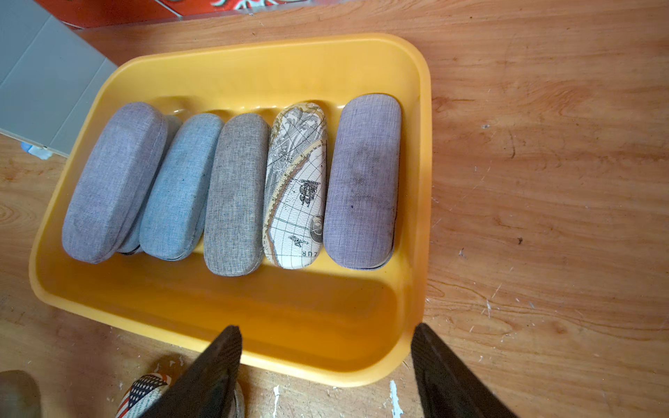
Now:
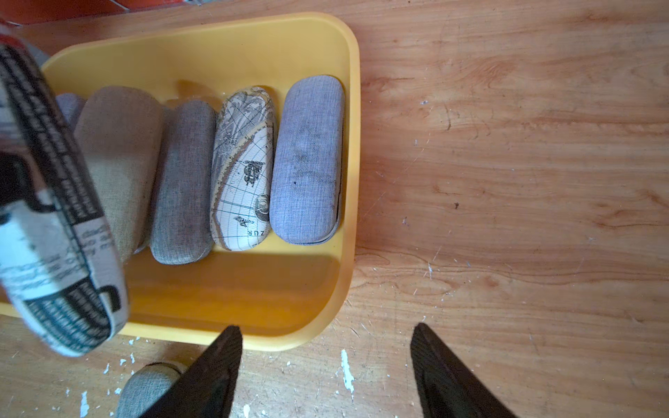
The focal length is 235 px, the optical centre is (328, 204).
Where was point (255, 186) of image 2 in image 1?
[311, 207]
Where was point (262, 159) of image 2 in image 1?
[318, 179]
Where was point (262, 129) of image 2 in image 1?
[318, 147]
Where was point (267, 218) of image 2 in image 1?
[320, 240]
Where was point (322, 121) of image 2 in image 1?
[381, 144]
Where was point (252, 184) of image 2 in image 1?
[307, 204]
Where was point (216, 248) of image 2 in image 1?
[265, 261]
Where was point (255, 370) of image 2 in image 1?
[300, 389]
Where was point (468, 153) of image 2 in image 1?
[534, 185]
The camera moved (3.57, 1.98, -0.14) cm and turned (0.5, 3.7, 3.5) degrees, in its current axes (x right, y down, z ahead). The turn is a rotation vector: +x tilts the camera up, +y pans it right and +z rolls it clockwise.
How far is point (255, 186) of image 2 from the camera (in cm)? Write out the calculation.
In image 1: (311, 207)
Lens distortion: small
Without the rotation = (311, 207) rotated by (-0.5, -3.7, -3.5) degrees = (296, 211)
Disparity in x = 296 - 255 = 41 px
Pixels from centre = 296 - 328 = -32 px
Depth = (focal length * move right - pixels from centre * move ahead) / disparity = (235 * 3.57 - (-32) * (-0.14)) / 41 = (838.95 - 4.48) / 41 = 834.47 / 41 = 20.4 cm
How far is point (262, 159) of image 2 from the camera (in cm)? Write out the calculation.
In image 1: (318, 179)
Lens distortion: small
Without the rotation = (318, 179) rotated by (-0.5, -3.7, -3.5) degrees = (301, 182)
Disparity in x = 301 - 262 = 39 px
Pixels from centre = 301 - 328 = -27 px
Depth = (focal length * move right - pixels from centre * move ahead) / disparity = (235 * 3.57 - (-27) * (-0.14)) / 39 = (838.95 - 3.78) / 39 = 835.17 / 39 = 21.4 cm
